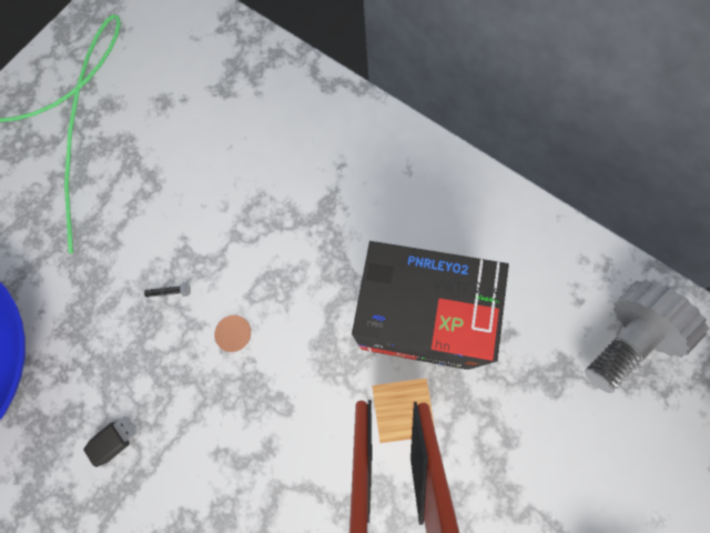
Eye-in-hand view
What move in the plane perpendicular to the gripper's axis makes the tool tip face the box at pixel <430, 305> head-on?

Right by 2.4 cm, up by 0.7 cm.

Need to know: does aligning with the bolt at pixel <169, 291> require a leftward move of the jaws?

Yes.

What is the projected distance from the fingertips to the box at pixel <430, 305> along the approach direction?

9.7 cm.

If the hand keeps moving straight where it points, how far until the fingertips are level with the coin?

18.0 cm.

